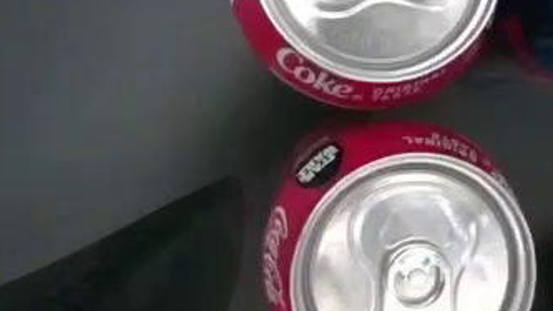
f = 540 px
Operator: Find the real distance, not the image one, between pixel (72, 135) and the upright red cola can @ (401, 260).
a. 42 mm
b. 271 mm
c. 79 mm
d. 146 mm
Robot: d.
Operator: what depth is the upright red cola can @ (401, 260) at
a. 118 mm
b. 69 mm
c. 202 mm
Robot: a.
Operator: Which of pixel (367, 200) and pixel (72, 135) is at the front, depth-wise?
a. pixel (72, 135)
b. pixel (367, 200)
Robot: b.
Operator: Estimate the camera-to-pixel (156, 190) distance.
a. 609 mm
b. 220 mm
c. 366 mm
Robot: b.
